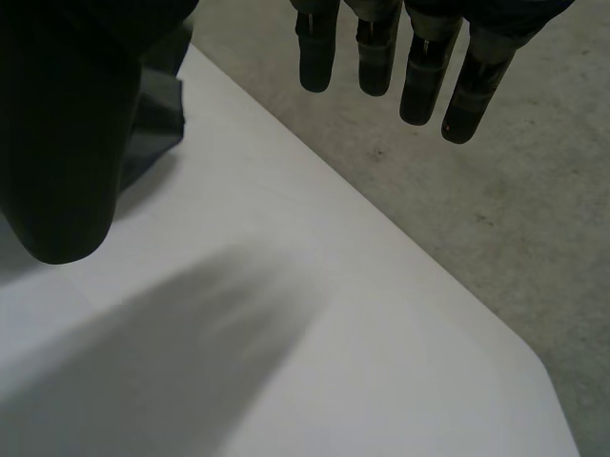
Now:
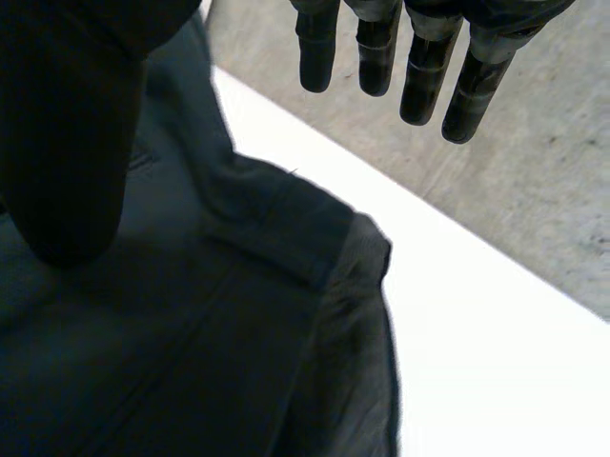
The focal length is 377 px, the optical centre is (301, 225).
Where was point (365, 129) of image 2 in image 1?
[230, 48]
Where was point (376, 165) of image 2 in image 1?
[238, 80]
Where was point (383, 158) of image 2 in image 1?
[243, 75]
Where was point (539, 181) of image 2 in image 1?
[348, 106]
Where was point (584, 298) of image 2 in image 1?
[366, 192]
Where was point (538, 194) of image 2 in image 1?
[346, 116]
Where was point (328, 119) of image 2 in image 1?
[200, 34]
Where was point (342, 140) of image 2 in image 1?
[211, 55]
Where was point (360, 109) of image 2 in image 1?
[228, 29]
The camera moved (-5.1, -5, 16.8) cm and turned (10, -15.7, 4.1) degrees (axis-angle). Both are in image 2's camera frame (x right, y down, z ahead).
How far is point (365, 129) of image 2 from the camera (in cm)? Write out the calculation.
In image 1: (230, 48)
Lens distortion: small
Corrected for the turn = (230, 48) rotated by (-10, 15.7, -4.1) degrees = (326, 127)
Disparity in x = 326 - 365 = -39 px
Pixels from centre = 326 - 301 = 25 px
Depth = (focal length · move right - pixels from centre · move ahead) / disparity = (377 · (-5.1) - 25 · 16.8) / (-39) = (-1922.7 - 420) / (-39) = -2342.7 / (-39) = 60.1 cm
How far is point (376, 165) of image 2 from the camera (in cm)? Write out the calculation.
In image 1: (238, 80)
Lens distortion: small
Corrected for the turn = (238, 80) rotated by (-10, 15.7, -4.1) degrees = (335, 154)
Disparity in x = 335 - 376 = -41 px
Pixels from centre = 335 - 301 = 34 px
Depth = (focal length · move right - pixels from centre · move ahead) / disparity = (377 · (-5.1) - 34 · 16.8) / (-41) = (-1922.7 - 571.2) / (-41) = -2493.9 / (-41) = 60.8 cm
